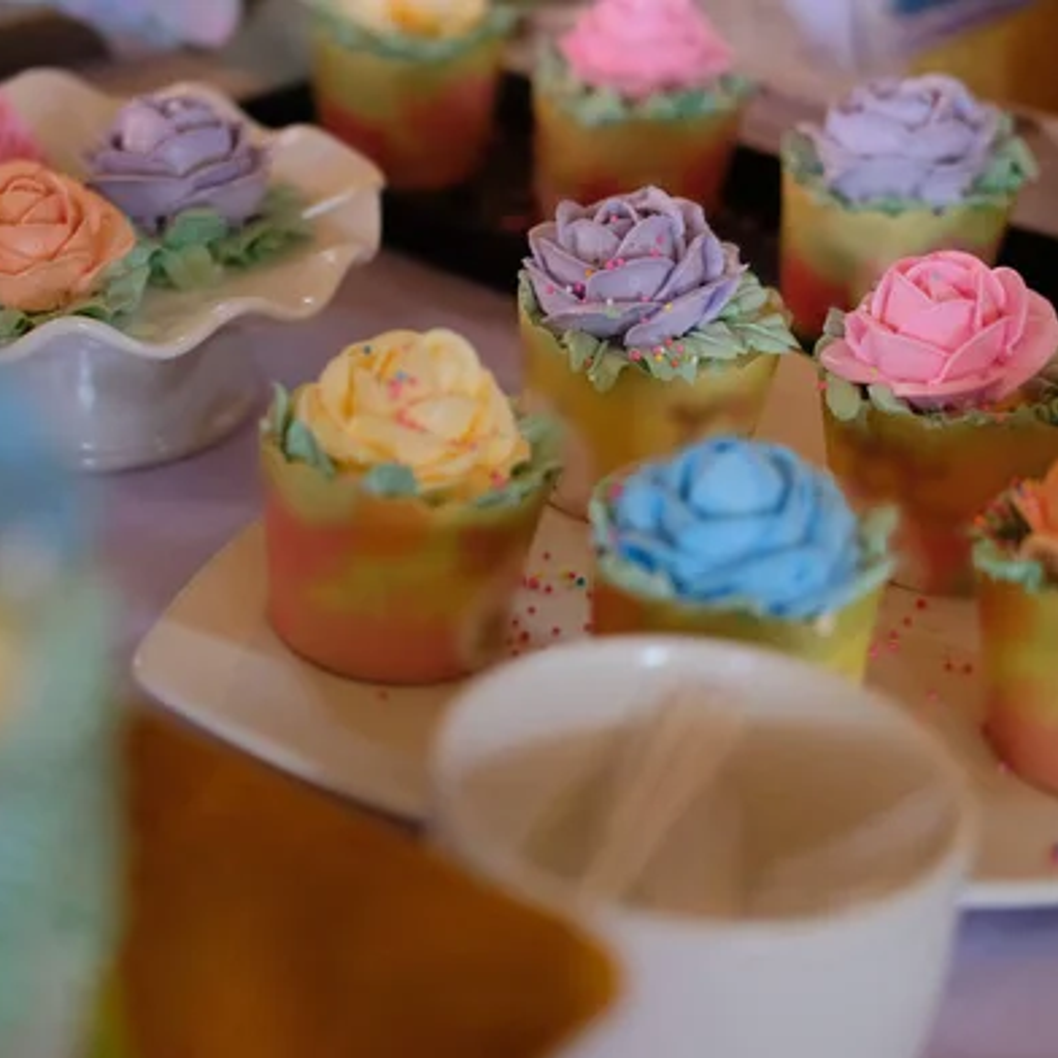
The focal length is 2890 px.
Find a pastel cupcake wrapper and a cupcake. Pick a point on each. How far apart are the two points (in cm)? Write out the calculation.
Pastel cupcake wrapper: pixel (390, 576), depth ≈ 61.8 cm
Cupcake: pixel (400, 511), depth ≈ 60.9 cm
Difference across the image ≈ 1.4 cm
Depth difference = 61.8 − 60.9 = 0.9 cm
Straight-line distance = √(difference across the image² + depth difference²) = √(1.4² + 0.9²) = 1.7 cm
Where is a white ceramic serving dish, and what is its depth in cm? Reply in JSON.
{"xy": [174, 330], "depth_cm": 71.4}
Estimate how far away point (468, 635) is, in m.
0.629
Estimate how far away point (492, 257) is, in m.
0.834
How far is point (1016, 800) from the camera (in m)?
0.598
